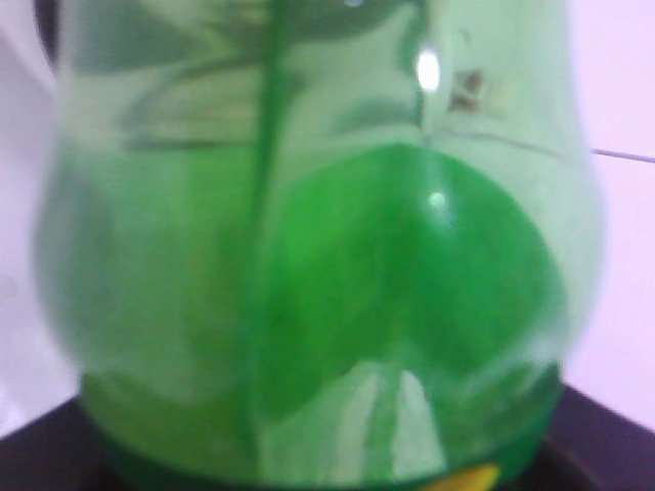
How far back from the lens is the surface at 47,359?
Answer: The surface at 47,359 sits about 0.206 m away.
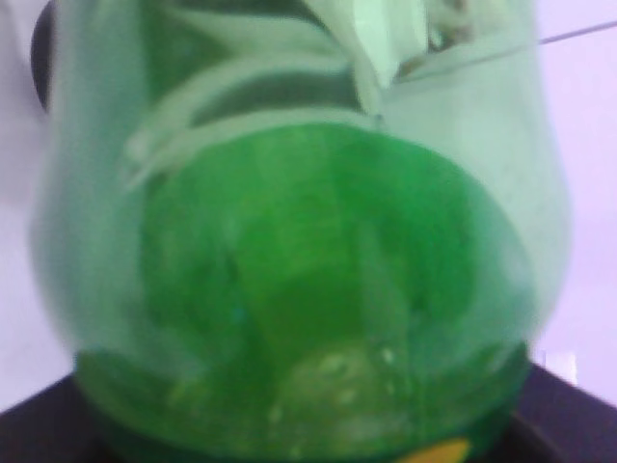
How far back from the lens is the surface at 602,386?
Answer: The surface at 602,386 sits about 0.298 m away.
